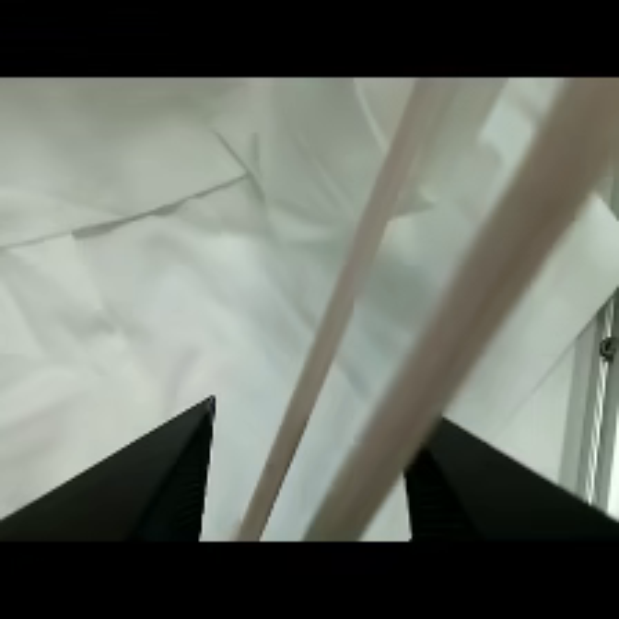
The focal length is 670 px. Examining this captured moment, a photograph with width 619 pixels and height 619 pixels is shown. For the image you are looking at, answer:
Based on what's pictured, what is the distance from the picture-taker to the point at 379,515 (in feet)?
0.865

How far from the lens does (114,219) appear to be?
0.784ft

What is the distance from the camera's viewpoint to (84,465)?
0.221m

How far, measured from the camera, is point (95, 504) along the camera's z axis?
0.252 ft

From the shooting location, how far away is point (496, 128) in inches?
12.57

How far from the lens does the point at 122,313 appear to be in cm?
23.5

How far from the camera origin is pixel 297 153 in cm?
27.6

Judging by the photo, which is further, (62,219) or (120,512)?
(62,219)

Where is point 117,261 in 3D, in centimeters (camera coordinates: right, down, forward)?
(-6.1, -2.1, 23.7)

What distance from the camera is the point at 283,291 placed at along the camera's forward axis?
0.263 meters

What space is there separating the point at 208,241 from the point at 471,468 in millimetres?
182

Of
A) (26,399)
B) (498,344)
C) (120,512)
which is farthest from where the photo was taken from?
(498,344)

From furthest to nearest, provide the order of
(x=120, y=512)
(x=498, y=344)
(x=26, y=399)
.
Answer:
(x=498, y=344) > (x=26, y=399) > (x=120, y=512)

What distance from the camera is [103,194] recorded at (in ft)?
0.784

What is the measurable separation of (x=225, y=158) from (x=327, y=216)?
0.048 m

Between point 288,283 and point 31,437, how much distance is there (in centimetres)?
11.0

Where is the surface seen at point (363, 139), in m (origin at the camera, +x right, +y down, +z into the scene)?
(0.033, -0.079, 0.291)

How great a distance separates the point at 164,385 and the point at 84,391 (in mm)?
28

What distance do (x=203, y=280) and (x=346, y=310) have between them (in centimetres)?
6.2

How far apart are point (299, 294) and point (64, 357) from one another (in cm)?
9.3

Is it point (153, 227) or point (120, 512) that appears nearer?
point (120, 512)

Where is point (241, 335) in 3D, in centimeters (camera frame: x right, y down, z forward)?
(-1.8, 0.6, 25.2)

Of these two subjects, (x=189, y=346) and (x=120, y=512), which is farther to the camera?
(x=189, y=346)
